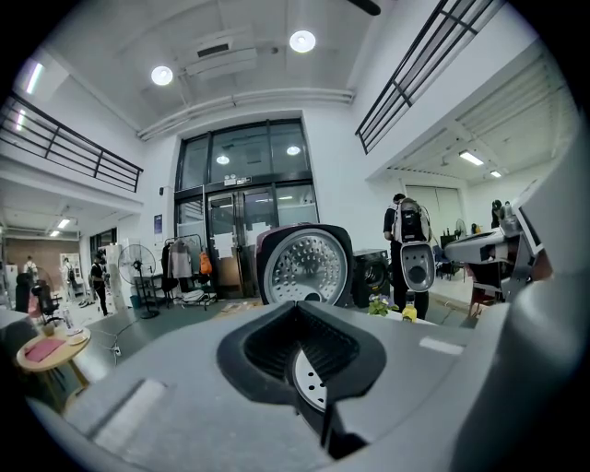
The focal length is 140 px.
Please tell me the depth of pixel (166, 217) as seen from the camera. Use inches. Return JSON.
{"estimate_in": 101.1}
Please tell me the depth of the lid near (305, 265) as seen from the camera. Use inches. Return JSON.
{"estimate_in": 12.6}
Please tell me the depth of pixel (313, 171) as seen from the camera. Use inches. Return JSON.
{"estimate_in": 112.1}
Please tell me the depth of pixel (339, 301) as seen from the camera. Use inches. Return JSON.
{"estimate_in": 13.8}
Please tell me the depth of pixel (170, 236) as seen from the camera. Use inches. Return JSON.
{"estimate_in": 104.3}
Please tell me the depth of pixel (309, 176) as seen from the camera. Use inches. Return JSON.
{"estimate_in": 120.2}
